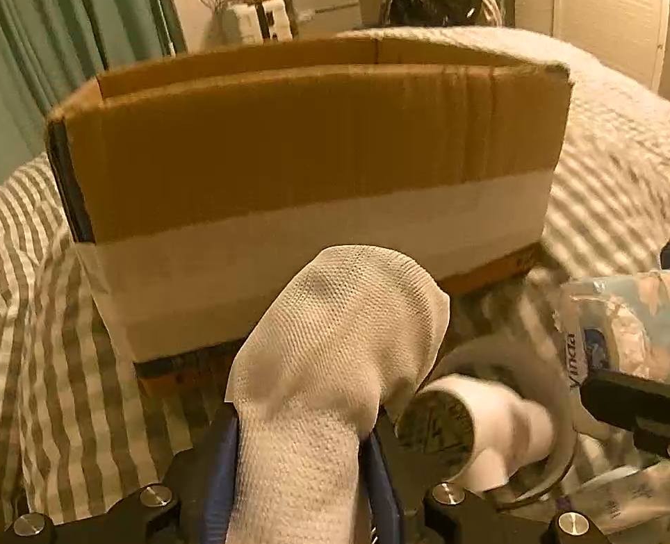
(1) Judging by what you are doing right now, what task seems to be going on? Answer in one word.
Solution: Packing
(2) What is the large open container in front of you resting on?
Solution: The cardboard box is resting on a bed with a checkered cover.
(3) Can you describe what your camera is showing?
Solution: A gripper holds a whitish knitted fabric item in front of an open cardboard box on a checkered bed, with a white object and a plastic Vinda packet off to the right.
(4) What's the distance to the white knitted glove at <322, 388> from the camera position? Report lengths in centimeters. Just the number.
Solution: 10
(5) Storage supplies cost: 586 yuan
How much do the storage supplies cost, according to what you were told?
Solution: The storage supplies cost 586 yuan.
